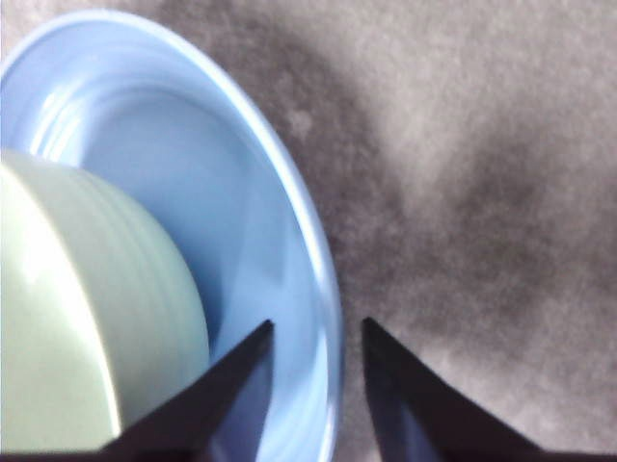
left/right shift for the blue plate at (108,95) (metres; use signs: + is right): -0.078
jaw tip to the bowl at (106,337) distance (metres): 0.055
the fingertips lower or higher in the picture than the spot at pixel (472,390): higher
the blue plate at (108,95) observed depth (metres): 0.162
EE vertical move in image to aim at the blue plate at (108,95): up
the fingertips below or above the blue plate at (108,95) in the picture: below
